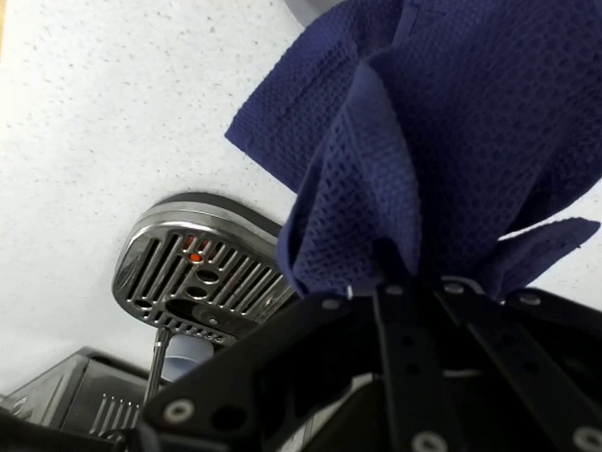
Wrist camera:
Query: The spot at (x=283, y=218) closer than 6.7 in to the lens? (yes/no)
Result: No
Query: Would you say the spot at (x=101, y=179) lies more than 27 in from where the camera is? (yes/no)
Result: No
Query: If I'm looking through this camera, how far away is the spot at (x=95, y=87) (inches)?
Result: 12.4 in
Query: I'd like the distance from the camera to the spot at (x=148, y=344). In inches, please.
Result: 24.0 in
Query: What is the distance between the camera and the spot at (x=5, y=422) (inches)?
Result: 11.3 in
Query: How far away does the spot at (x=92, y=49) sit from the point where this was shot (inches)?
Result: 11.5 in
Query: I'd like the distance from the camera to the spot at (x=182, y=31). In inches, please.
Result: 10.9 in
